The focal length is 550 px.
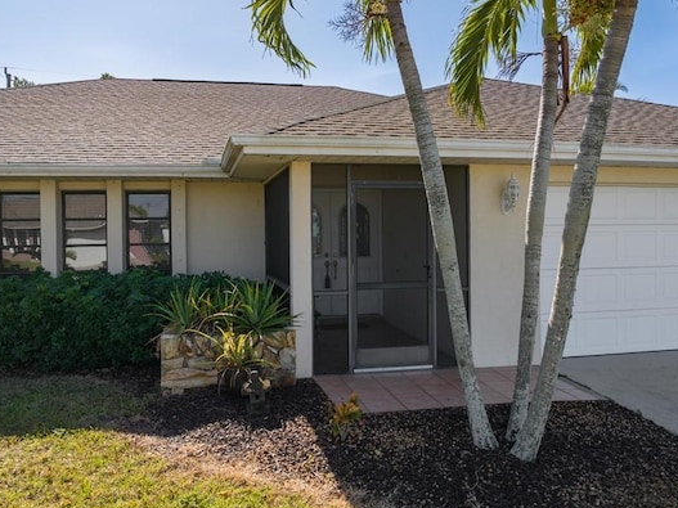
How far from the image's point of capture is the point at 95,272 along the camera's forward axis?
8.98 meters

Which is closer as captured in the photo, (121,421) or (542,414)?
(542,414)

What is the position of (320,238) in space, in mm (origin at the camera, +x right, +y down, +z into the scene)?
(-248, -212, 7616)

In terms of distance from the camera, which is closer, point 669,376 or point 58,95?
point 669,376

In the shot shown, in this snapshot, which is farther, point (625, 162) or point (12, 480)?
point (625, 162)

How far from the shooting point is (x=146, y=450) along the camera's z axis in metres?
4.57

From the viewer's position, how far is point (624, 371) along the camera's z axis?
706cm

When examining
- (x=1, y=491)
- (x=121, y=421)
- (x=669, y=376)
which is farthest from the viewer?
(x=669, y=376)

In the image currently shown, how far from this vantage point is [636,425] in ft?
16.8

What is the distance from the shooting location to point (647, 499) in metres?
3.69

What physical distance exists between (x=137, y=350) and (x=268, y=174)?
3175 mm

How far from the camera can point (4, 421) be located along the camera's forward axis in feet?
17.2

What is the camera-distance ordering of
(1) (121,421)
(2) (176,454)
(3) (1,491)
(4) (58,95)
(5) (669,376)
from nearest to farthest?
(3) (1,491), (2) (176,454), (1) (121,421), (5) (669,376), (4) (58,95)

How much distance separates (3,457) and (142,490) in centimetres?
142

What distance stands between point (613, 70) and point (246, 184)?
6.73 m

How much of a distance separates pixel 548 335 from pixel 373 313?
3443 mm

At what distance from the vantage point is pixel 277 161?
677 centimetres

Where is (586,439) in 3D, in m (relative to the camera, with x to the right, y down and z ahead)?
(2.18, 1.63, 4.70)

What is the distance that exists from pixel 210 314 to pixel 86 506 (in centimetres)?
307

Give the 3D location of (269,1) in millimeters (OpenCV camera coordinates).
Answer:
(-643, -2342, 5149)

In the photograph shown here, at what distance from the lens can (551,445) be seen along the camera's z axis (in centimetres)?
449

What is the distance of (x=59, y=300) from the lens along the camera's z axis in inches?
279

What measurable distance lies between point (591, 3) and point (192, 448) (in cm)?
475
